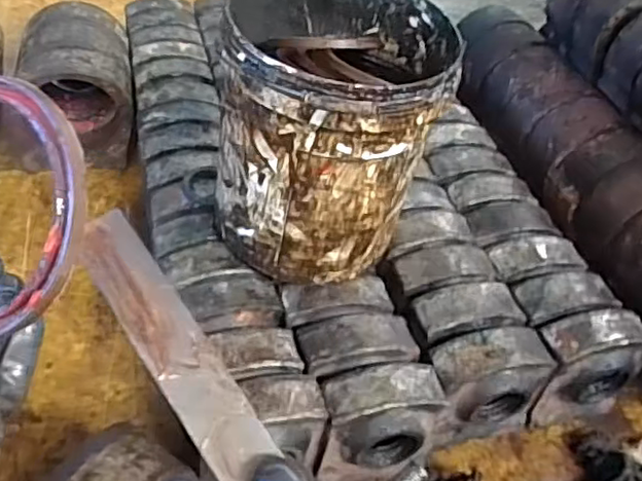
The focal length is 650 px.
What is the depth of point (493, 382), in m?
0.912
